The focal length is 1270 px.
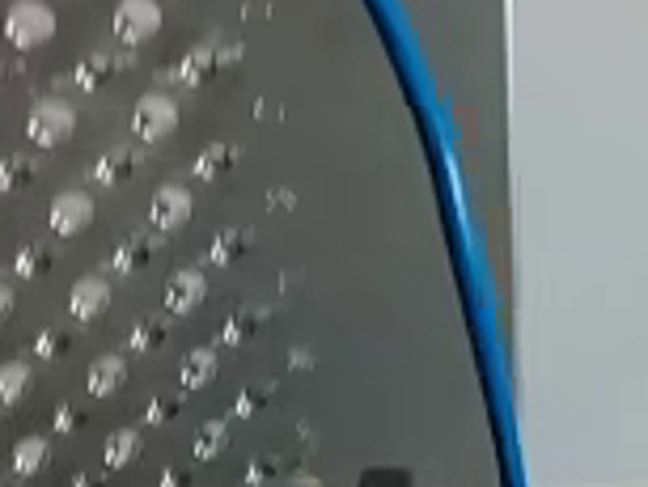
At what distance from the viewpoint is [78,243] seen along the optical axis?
0.284 metres

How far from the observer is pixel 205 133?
0.900ft

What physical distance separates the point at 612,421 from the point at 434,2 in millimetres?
874

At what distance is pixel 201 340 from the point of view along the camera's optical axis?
295mm

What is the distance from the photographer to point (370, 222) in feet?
0.928

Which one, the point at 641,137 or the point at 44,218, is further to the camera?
the point at 641,137

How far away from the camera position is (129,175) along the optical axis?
0.912 feet

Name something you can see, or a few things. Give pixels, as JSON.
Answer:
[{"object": "cable", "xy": [451, 171]}]

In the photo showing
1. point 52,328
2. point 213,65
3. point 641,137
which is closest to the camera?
point 213,65

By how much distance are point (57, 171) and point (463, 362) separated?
9.8 cm

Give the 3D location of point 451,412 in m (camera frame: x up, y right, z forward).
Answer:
(-0.040, 0.030, 0.304)

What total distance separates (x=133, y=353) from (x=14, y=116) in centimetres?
5.8

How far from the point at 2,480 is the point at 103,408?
3.1 cm

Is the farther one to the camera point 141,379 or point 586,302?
point 586,302

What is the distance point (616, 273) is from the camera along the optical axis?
1.016 meters

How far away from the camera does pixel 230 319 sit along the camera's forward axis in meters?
0.293

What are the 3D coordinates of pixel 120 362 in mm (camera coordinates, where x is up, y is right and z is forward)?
(-27, -45, 297)

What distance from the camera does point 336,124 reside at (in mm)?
273
